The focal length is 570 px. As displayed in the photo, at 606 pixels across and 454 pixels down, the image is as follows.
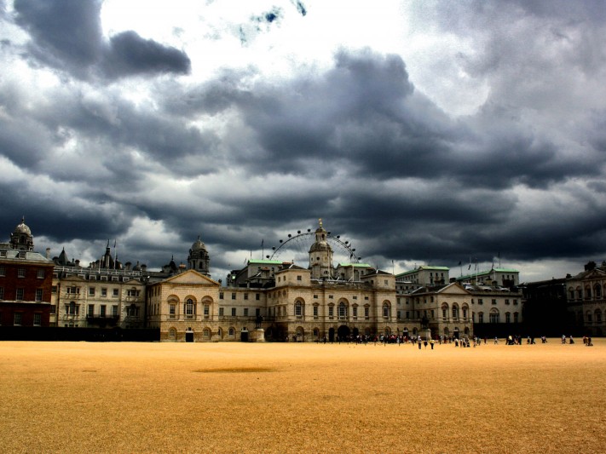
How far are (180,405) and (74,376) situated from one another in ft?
35.8

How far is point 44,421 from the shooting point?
55.6ft

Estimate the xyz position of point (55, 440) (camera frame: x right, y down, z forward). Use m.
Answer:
(-6.32, 5.48, 14.69)

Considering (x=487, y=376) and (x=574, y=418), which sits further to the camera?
(x=487, y=376)

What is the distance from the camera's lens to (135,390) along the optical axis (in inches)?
925

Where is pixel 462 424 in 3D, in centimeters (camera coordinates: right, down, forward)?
(468, 581, 1663)

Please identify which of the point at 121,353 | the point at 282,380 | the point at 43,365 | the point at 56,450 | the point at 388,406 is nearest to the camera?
the point at 56,450

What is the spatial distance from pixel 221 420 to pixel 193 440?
2580 millimetres

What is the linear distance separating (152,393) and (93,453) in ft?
30.9

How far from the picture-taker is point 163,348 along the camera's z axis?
201 feet

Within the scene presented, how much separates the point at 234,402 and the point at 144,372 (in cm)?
1202

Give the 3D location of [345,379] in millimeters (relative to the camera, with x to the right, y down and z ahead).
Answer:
(2117, 7576, 28212)

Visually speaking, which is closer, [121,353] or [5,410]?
[5,410]

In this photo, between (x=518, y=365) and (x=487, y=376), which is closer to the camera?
(x=487, y=376)

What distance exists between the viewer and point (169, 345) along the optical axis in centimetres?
7421

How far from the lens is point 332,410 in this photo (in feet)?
62.2

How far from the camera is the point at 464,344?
7722 centimetres

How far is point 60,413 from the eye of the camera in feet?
59.6

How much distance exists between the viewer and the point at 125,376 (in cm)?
2897

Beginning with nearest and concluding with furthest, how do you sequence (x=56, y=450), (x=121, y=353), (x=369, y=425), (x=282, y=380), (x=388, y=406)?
(x=56, y=450) < (x=369, y=425) < (x=388, y=406) < (x=282, y=380) < (x=121, y=353)

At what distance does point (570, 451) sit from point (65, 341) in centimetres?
7361

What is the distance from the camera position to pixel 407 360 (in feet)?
140

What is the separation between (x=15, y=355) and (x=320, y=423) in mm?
32677
